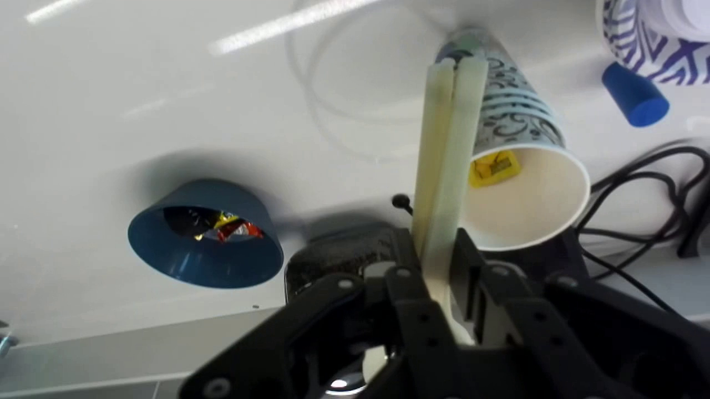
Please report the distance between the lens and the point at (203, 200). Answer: 436 millimetres
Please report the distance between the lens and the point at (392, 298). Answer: 112 millimetres
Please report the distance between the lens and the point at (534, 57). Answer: 363 millimetres
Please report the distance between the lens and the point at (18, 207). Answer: 552 millimetres
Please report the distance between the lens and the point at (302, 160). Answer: 470 millimetres
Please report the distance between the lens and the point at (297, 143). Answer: 450 millimetres
